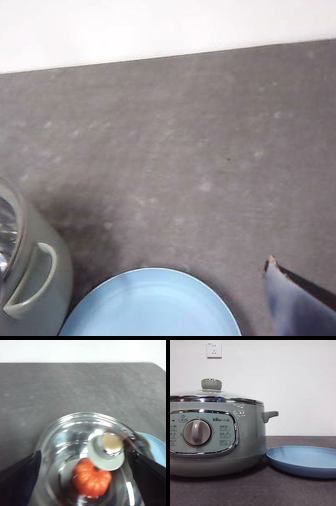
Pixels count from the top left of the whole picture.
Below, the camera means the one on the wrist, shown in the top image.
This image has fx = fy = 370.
Operator check: the plate at pixel (149, 333) left or right of TCP? Use a full sentence.
To center on the plate at pixel (149, 333), the arm must translate right.
What's the depth of the plate at pixel (149, 333) in this frame in centimetres? A rough figure will do. Use a full sentence.
The plate at pixel (149, 333) lies at roughly 41 cm from the camera.
How big a vertical shift, in the tool frame, aims the gripper at the plate at pixel (149, 333) in centimetres? A rough figure will do. Use a full sentence.
The up/down offset of the plate at pixel (149, 333) from the tool axis, in the tool frame, is 21 cm down.
